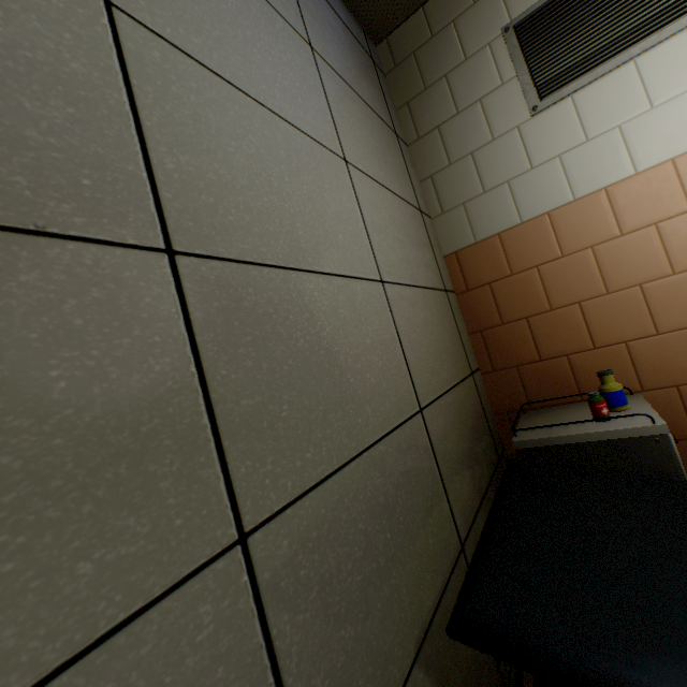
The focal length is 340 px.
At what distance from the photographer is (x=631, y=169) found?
1619 mm

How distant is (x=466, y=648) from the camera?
1.02m

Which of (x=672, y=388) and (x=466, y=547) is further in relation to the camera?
(x=672, y=388)

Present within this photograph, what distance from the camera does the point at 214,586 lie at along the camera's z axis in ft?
1.62

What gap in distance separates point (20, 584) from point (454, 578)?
112cm

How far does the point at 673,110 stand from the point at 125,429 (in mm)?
2359

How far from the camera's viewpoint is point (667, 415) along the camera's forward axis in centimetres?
163

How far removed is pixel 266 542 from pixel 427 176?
7.12ft

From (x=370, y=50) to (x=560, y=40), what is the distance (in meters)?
1.03

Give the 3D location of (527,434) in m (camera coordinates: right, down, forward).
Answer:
(0.79, 0.39, 1.48)

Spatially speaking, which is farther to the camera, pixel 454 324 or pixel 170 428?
pixel 454 324

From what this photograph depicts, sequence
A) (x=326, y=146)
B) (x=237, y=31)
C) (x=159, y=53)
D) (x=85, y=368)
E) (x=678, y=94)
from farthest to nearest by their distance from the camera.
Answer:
(x=678, y=94), (x=326, y=146), (x=237, y=31), (x=159, y=53), (x=85, y=368)

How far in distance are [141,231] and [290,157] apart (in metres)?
0.59

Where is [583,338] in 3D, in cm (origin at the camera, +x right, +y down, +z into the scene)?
(124, -3, 178)

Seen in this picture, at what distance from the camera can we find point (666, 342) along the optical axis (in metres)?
1.61

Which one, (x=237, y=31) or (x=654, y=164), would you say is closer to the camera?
(x=237, y=31)

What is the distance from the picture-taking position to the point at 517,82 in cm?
183

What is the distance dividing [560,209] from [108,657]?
2.23 meters

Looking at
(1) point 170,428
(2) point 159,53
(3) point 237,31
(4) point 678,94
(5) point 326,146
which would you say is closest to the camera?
(1) point 170,428

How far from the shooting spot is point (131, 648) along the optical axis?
40 centimetres

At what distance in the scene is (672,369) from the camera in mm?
1604

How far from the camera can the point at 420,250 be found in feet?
5.80

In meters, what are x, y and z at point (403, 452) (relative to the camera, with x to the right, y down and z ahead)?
(0.18, 0.33, 1.04)
